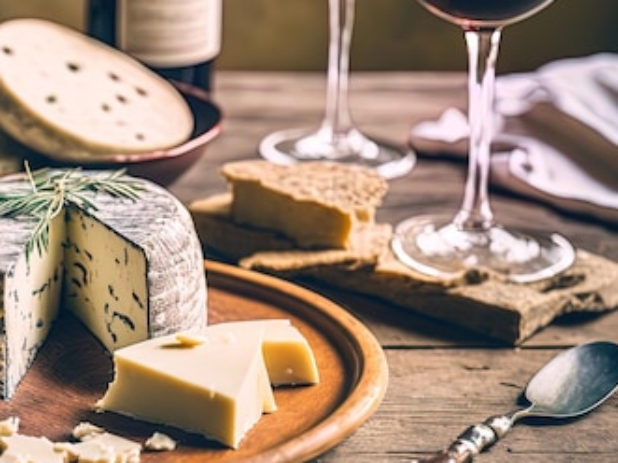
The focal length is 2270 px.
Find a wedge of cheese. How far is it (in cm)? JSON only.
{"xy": [210, 378], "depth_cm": 87.1}
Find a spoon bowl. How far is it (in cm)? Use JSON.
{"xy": [575, 381], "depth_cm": 93.0}
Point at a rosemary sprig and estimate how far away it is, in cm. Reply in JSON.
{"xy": [47, 200], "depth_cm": 96.3}
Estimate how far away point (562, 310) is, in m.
0.996
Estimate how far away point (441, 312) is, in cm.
99.3
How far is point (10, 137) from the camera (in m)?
1.078
